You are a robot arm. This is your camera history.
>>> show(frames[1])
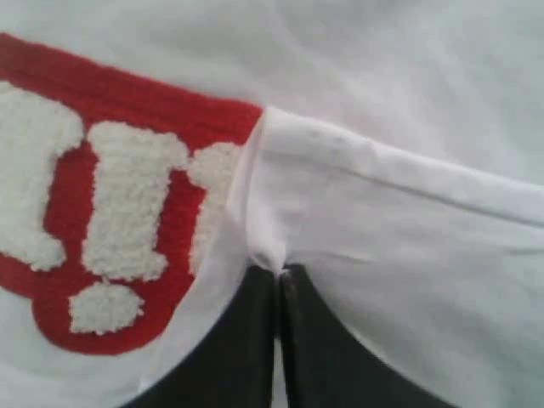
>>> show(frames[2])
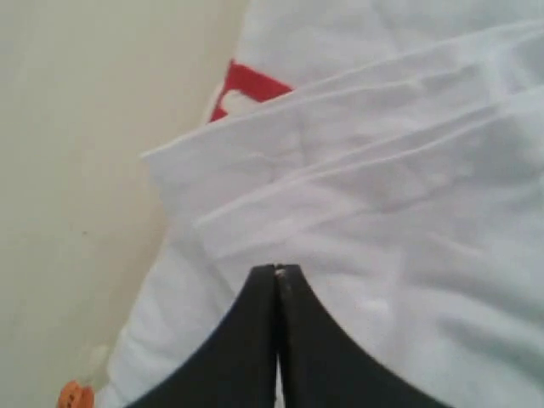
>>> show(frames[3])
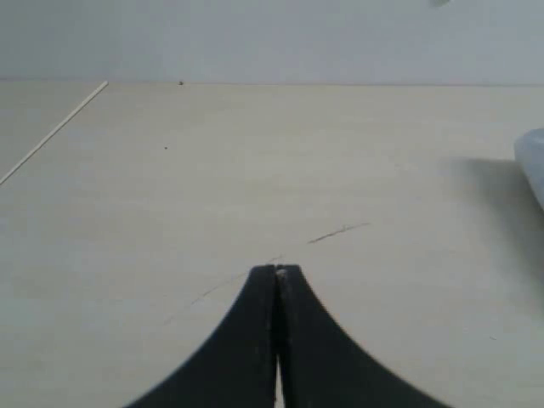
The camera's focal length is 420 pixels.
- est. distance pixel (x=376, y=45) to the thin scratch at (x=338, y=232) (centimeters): 36.4
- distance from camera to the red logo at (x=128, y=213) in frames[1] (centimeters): 11.3
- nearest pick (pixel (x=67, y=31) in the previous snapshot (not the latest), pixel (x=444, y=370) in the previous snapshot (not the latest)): pixel (x=444, y=370) in the previous snapshot (not the latest)
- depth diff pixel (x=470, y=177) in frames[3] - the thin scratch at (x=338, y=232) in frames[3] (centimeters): 6.3
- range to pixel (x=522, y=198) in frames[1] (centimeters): 10.8
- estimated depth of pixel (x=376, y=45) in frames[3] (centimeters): 63.3
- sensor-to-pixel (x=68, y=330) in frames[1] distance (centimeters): 12.5
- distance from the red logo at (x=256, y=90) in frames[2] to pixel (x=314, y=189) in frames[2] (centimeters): 5.8
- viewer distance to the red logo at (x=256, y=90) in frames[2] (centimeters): 21.0
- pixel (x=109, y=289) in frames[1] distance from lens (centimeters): 11.9
